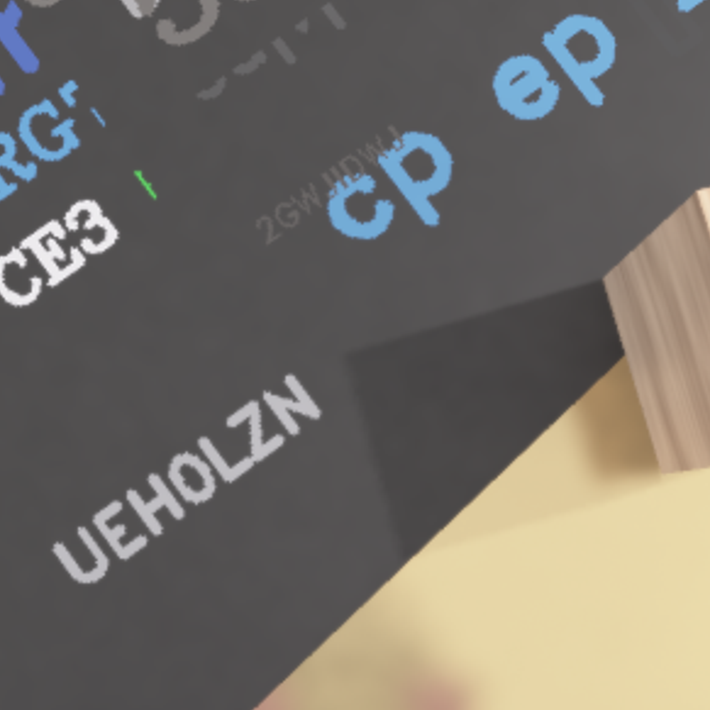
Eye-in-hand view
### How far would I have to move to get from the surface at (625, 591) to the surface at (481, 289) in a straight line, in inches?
About 2.8 inches

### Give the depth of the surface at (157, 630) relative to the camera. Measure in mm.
About 153 millimeters

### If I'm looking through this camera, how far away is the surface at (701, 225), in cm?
About 12.8 centimeters

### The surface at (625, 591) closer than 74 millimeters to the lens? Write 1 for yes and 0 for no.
0

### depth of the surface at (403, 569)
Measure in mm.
About 156 millimeters

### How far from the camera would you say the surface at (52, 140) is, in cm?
About 17.5 centimeters

